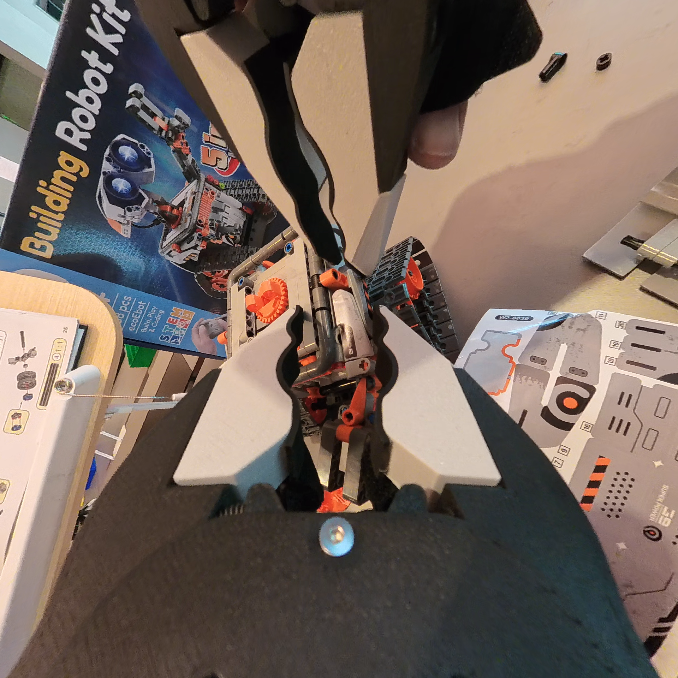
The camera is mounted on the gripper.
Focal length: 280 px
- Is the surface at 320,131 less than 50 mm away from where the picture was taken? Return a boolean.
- false
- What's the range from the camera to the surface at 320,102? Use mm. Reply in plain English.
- Seen from the camera, the surface at 320,102 lies at a depth of 79 mm.
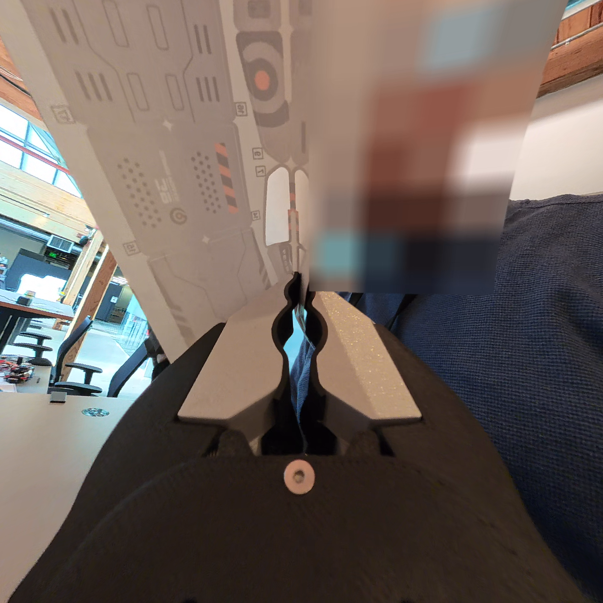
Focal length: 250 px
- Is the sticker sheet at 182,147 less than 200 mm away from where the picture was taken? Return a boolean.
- true
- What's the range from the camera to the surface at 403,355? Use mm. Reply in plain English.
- Seen from the camera, the surface at 403,355 lies at a depth of 82 mm.
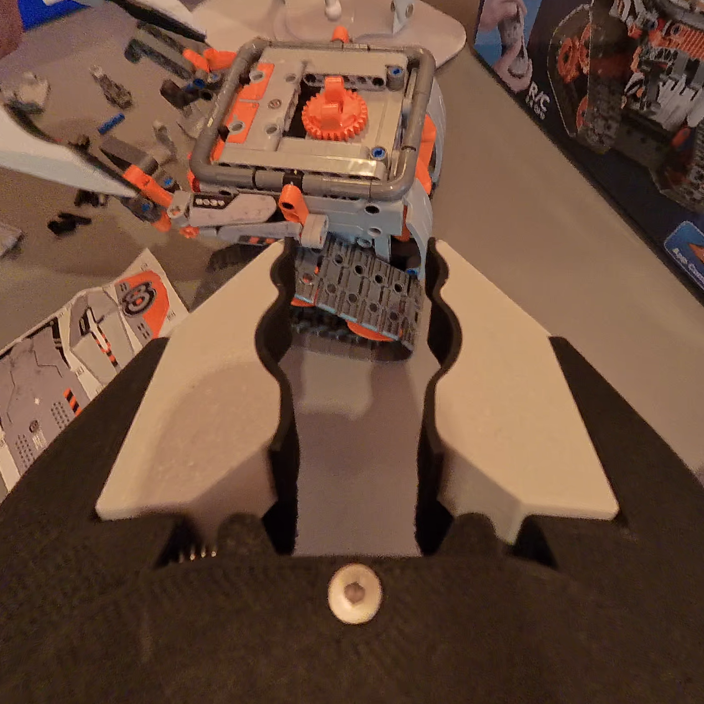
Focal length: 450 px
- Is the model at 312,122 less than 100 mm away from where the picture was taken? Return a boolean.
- false
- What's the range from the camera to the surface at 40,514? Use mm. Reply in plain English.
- Seen from the camera, the surface at 40,514 lies at a depth of 65 mm.
